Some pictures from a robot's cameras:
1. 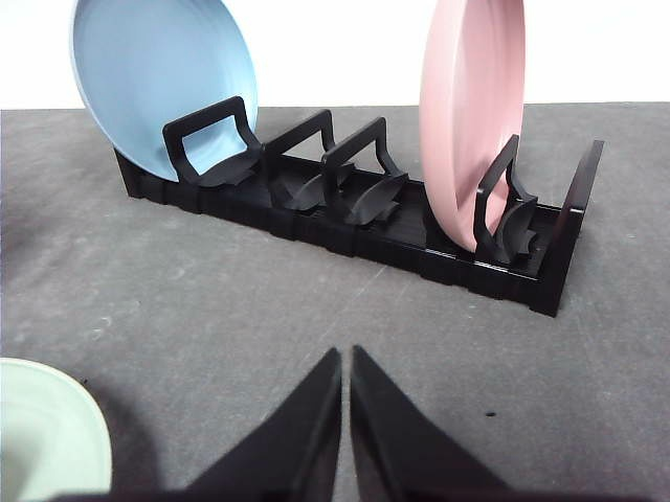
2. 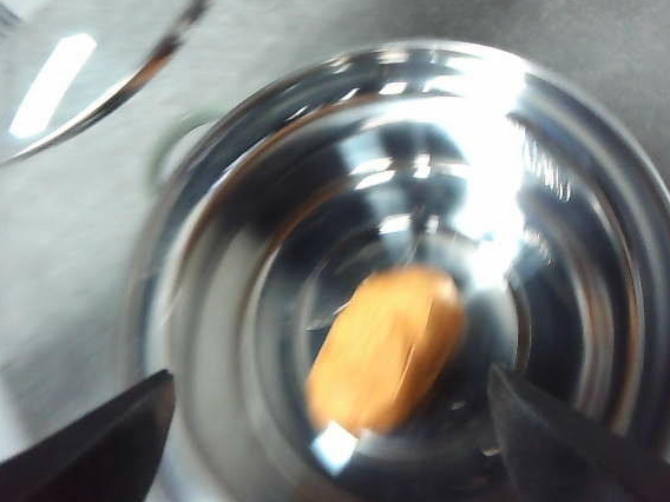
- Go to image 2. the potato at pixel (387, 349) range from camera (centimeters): 24.0
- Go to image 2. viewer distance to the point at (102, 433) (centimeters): 9.2
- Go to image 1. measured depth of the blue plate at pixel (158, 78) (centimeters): 44.8
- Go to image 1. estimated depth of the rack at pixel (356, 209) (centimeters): 38.0
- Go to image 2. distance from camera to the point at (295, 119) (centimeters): 26.9
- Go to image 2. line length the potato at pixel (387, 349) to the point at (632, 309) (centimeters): 9.9
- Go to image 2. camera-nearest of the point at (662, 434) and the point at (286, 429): point at (662, 434)
